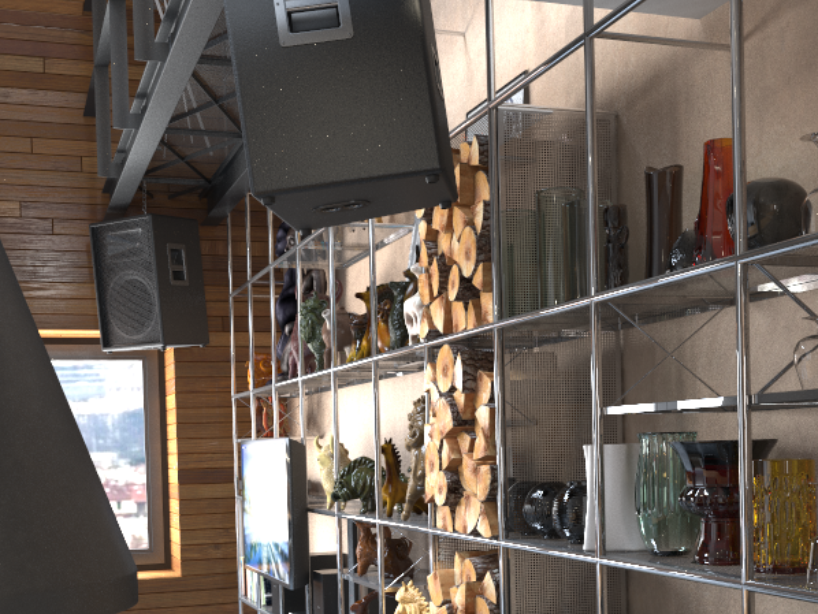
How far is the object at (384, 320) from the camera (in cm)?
453.3
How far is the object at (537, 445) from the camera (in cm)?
329.4
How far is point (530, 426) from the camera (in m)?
3.24
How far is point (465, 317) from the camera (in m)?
3.54
